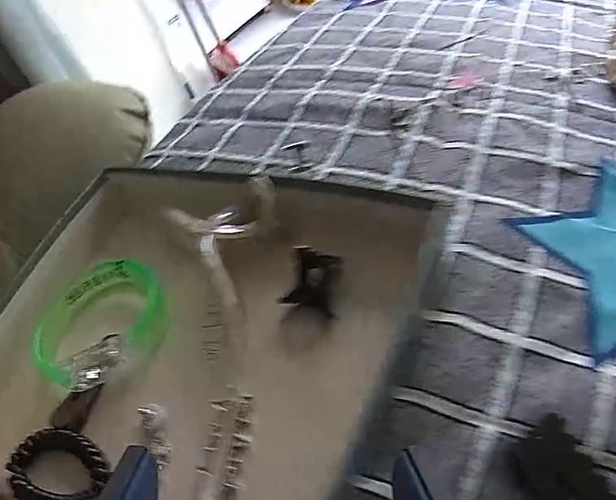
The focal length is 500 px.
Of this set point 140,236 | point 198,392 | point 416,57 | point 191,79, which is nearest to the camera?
point 198,392

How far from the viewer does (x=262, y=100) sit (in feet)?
1.21

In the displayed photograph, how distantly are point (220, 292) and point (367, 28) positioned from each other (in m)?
0.32

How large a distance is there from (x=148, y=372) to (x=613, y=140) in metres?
0.30

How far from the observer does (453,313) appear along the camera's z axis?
0.695ft

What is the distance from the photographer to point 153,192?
0.927 ft

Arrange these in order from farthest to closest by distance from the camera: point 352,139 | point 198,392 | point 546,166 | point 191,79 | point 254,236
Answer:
point 191,79, point 352,139, point 546,166, point 254,236, point 198,392

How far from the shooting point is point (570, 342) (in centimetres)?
19.0

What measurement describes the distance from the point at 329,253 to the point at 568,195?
5.26 inches

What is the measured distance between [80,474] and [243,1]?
6.449ft

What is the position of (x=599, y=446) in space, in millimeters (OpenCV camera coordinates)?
(113, 70, 158)

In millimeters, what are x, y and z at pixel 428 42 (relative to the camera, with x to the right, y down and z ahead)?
(100, -173, 381)

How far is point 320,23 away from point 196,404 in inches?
15.08

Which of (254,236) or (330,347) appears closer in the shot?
(330,347)

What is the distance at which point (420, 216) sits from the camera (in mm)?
214

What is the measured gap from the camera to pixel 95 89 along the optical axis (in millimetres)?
591

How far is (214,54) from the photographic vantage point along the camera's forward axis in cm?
128.9

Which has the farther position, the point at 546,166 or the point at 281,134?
the point at 281,134

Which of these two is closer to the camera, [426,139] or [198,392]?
[198,392]

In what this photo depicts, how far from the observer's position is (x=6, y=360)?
0.24 meters

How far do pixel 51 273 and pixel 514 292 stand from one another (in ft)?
0.82

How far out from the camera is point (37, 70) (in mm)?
818

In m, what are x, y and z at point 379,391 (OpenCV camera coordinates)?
(0.025, 0.047, 0.163)
